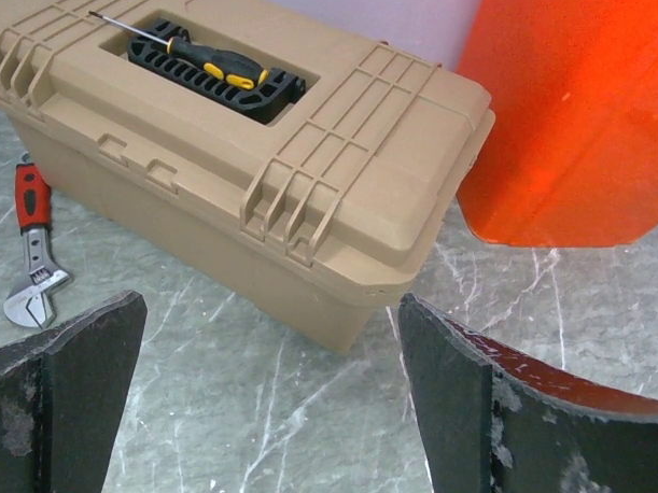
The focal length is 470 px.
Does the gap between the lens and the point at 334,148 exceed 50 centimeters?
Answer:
no
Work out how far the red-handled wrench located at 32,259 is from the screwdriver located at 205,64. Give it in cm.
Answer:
28.6 centimeters
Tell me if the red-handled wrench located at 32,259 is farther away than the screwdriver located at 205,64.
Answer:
yes
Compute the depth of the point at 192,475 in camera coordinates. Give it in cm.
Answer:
38.9 centimeters
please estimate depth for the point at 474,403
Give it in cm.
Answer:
9.1 centimeters
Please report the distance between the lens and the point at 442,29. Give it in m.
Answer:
0.637 meters
